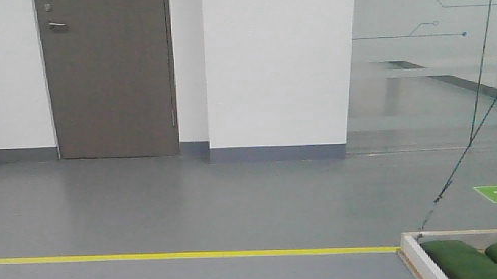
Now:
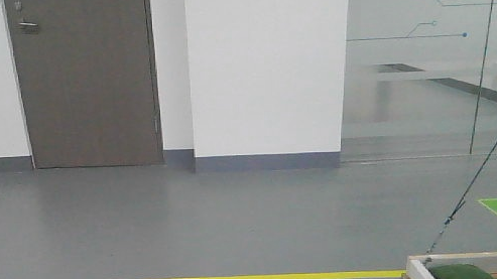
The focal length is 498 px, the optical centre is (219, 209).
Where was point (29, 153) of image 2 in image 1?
[55, 144]
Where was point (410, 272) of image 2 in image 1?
[403, 246]
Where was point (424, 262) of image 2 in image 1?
[417, 237]
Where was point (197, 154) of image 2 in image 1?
[211, 146]
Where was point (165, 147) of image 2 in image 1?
[182, 139]
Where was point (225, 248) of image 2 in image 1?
[237, 227]
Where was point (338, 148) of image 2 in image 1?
[344, 141]
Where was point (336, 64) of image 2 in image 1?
[342, 62]
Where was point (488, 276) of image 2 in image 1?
[473, 249]
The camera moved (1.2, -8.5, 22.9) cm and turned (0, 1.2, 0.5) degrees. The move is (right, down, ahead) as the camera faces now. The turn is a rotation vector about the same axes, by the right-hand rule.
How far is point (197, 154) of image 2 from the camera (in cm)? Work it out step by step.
Same point in image 1: (211, 146)
Lens distortion: small
Without the rotation = (211, 146) rotated by (0, -1.2, -0.5) degrees = (200, 146)
Parallax in y = 146 − 154 = -8 px, too small to triangulate
Depth ≈ 327.3 cm
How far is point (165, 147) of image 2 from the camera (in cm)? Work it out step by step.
Same point in image 1: (182, 139)
Lens distortion: small
Without the rotation = (182, 139) rotated by (0, -1.2, -0.5) degrees = (171, 139)
Parallax in y = 139 − 147 = -8 px, too small to triangulate
Depth ≈ 350.5 cm
